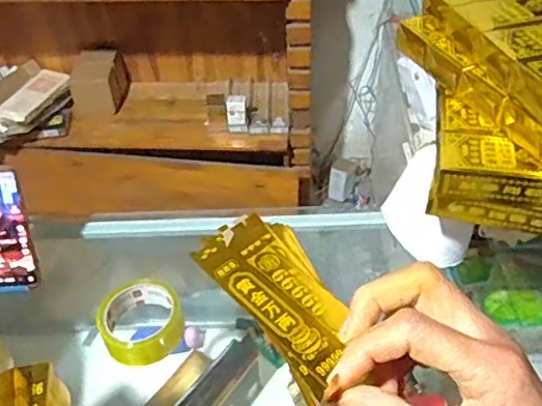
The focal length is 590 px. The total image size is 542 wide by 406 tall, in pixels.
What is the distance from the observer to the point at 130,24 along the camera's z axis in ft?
5.46

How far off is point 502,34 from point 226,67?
1.24 meters

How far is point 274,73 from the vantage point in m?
1.73

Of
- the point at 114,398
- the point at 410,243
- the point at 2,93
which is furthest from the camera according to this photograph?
the point at 2,93

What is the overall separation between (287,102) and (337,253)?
0.48 metres

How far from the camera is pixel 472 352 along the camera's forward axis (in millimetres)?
246

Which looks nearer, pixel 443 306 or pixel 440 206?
pixel 443 306

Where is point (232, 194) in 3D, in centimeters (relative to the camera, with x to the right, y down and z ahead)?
(-10.9, -2.5, 165.9)

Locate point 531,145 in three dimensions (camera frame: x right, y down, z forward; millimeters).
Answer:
(253, -56, 573)

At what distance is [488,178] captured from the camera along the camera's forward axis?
55.5 centimetres

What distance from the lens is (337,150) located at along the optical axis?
6.476 ft

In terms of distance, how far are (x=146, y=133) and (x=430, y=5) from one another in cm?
114.9

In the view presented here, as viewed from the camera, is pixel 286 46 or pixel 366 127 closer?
pixel 286 46

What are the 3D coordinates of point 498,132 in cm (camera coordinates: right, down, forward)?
(22.9, -7.1, 59.1)

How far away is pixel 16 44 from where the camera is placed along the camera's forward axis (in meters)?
1.71

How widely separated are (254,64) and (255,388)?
3.614 ft

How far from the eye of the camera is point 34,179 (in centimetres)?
161.9

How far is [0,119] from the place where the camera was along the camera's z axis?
158.2cm

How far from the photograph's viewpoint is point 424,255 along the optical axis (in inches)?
28.82

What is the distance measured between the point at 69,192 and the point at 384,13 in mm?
1015

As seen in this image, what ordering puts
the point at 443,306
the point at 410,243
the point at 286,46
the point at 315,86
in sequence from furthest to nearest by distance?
the point at 315,86, the point at 286,46, the point at 410,243, the point at 443,306

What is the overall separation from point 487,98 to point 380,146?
53.22 inches

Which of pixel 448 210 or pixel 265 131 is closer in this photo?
pixel 448 210
